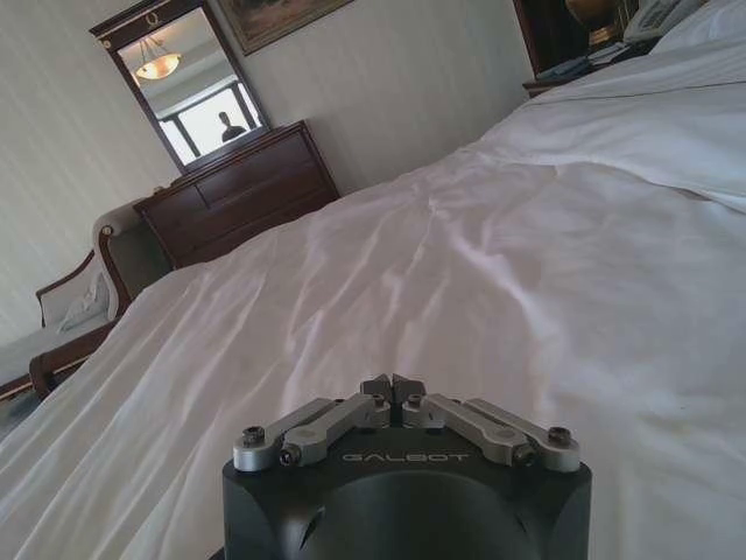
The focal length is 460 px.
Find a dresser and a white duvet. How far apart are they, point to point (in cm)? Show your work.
Dresser: pixel (271, 181), depth ~ 278.5 cm
White duvet: pixel (534, 273), depth ~ 50.5 cm
Difference across the image ~ 98.9 cm
Depth difference = 278.5 - 50.5 = 228.0 cm
Total distance = sqrt(difference across the image**2 + depth difference**2) = sqrt(98.9**2 + 228.0**2) = 248.5 cm
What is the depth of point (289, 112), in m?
3.117
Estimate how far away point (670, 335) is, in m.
0.343
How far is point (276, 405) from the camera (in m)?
0.497
